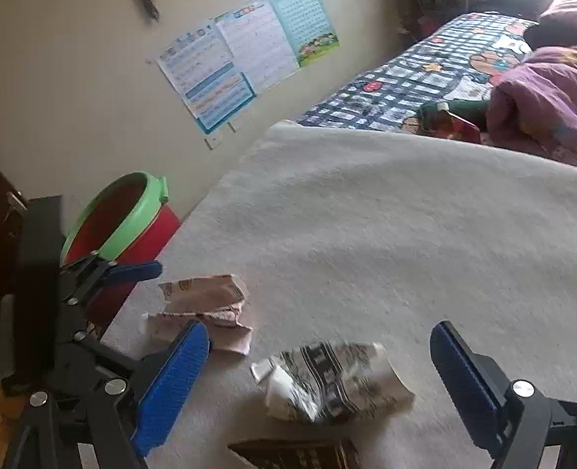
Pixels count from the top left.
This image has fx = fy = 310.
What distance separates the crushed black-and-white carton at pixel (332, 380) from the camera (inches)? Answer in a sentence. The crushed black-and-white carton at pixel (332, 380) appears at a camera distance of 5.8 in.
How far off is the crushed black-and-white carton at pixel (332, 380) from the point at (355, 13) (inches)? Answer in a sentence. A straight line from the point at (355, 13) to the crushed black-and-white carton at pixel (332, 380) would be 94.9 in long.
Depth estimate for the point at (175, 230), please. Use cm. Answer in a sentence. Along the camera's viewing axis, the point at (175, 230) is 39.3 cm out.
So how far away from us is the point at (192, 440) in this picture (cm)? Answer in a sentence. From the viewpoint of this photo, the point at (192, 440) is 18.7 cm away.
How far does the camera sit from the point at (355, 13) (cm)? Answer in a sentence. Relative to the camera, the point at (355, 13) sits at a depth of 179.2 cm.
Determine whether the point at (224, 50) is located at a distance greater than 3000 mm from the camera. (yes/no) No
